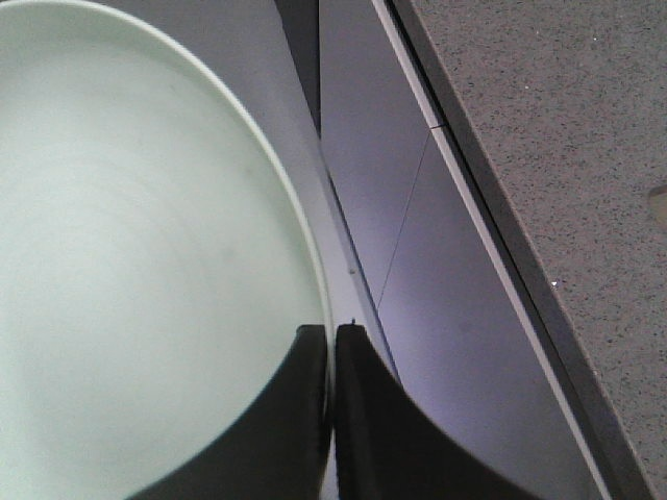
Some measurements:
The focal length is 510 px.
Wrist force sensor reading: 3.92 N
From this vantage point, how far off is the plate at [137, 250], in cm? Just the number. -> 15.1
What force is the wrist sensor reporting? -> 3.92 N
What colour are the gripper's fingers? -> The gripper's fingers are black.
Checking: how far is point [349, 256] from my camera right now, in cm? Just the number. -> 122.2
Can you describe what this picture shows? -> A pale round plate sits at a dark gripper's fingertips, with smooth grey cabinet-like panels and a speckled countertop beyond it.
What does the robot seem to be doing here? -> It seems to be holding or moving a plate by its rim.
